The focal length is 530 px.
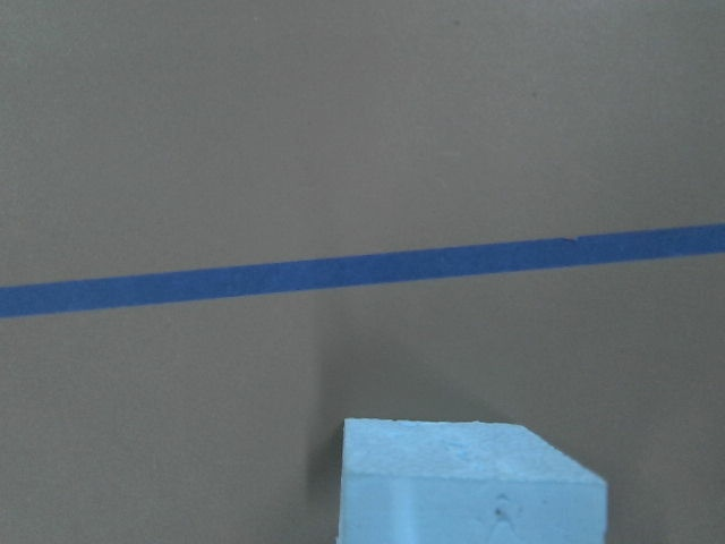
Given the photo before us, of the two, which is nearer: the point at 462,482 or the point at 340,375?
the point at 462,482

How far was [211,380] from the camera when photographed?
17.7 centimetres

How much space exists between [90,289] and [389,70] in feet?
0.415

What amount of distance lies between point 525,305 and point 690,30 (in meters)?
0.116

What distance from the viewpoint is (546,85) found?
18.5 centimetres

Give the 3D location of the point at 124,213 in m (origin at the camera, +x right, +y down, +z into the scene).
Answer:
(-0.081, -0.021, 0.178)

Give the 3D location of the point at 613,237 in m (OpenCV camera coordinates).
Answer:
(0.087, -0.013, 0.183)

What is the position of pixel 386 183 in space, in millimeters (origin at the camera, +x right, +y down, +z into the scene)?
(8, -31, 181)

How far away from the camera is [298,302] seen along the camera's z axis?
0.179m

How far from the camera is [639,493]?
0.589 ft

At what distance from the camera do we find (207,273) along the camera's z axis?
0.178 metres

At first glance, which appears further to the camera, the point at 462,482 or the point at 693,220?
the point at 693,220

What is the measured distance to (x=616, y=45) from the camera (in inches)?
7.32

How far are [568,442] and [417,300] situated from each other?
0.071 meters

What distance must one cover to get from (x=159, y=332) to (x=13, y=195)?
6.8cm

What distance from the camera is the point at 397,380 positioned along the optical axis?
0.179 meters

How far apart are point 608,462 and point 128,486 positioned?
0.162m

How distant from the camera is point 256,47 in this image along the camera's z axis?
18.2 centimetres

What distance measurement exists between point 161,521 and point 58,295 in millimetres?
83

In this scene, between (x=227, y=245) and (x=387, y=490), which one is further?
(x=227, y=245)

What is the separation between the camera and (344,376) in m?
0.178
